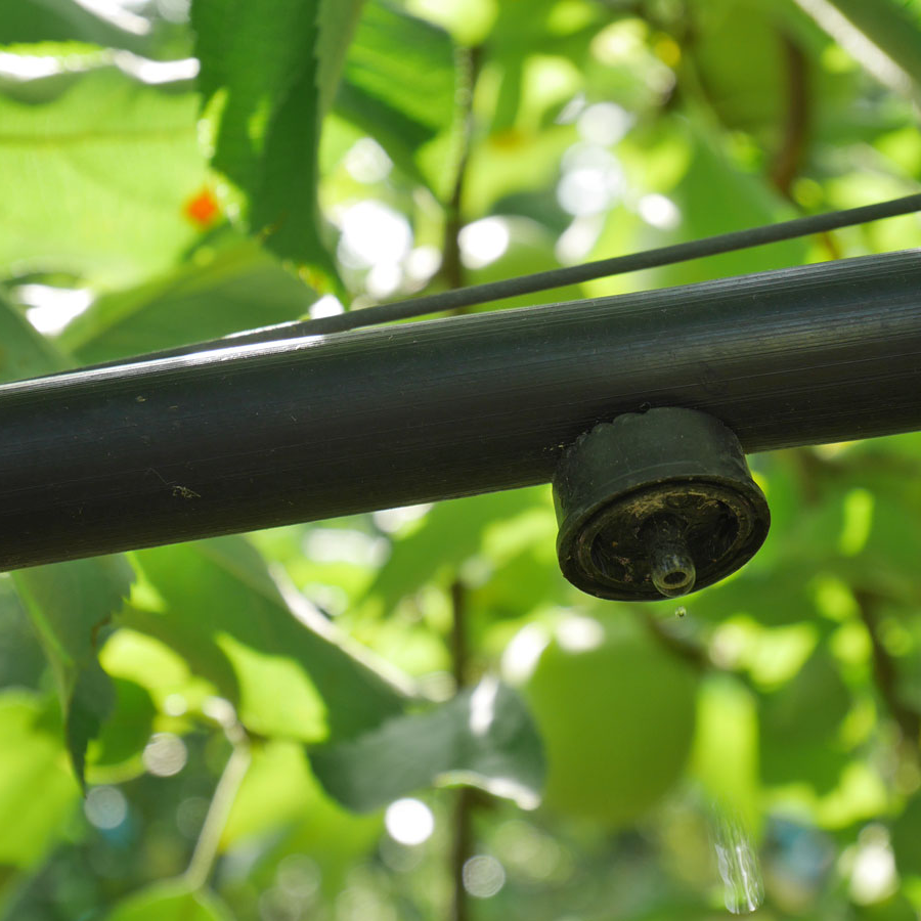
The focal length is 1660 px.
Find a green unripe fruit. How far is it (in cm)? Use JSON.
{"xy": [606, 713], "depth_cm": 40.5}
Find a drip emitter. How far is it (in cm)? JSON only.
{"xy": [657, 505], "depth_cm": 20.0}
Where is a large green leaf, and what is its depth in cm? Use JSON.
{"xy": [262, 644], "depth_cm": 28.0}
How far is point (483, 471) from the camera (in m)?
0.198
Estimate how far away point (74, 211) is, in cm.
32.1
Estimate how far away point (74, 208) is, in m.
0.321
